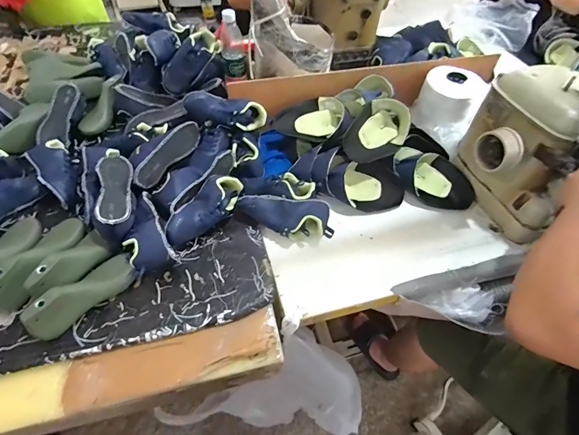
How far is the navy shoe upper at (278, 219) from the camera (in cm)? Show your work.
Edges: (236, 208), (329, 216)
True size ≈ 19.5 cm
Size in pixels = √((329 − 236)² + (216 − 208)²) = 93 px
Focal length ≈ 340 px
Depth = focal length × true size / size in pixels = 340 × 19.5 / 93 = 71.3 cm
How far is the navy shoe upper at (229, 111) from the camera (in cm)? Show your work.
Edges: (182, 102), (266, 120)
True size ≈ 20.8 cm
Size in pixels = √((266 − 182)² + (120 − 102)²) = 86 px
Depth = focal length × true size / size in pixels = 340 × 20.8 / 86 = 82.2 cm
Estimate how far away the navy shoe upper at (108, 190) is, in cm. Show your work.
Edges: (104, 147), (113, 245)
True size ≈ 20.1 cm
Size in pixels = √((113 − 104)² + (245 − 147)²) = 98 px
Depth = focal length × true size / size in pixels = 340 × 20.1 / 98 = 69.7 cm
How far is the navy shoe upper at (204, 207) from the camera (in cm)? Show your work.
Edges: (170, 244), (237, 178)
True size ≈ 19.8 cm
Size in pixels = √((237 − 170)² + (244 − 178)²) = 94 px
Depth = focal length × true size / size in pixels = 340 × 19.8 / 94 = 71.6 cm
